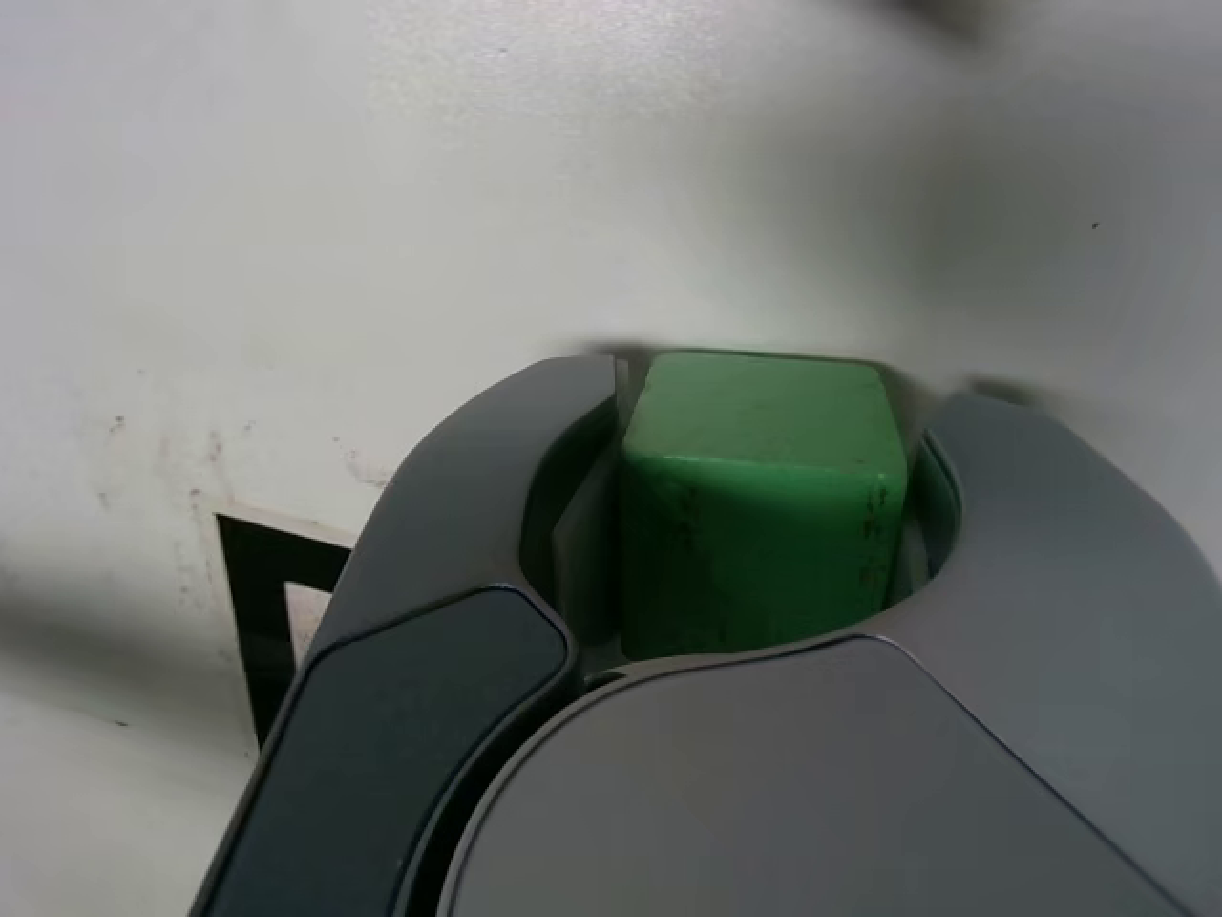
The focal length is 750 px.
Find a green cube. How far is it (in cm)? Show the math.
Location: (766, 469)
Edges: (621, 506), (902, 506)
Apparent size = 902 - 621 = 281 px
True size ≈ 3.9 cm
Depth = focal length · true size / apparent size = 750 · 3.9 / 281 = 10.4 cm
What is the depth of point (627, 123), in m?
0.122
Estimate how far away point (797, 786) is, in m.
0.055
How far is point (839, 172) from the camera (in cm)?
11.8
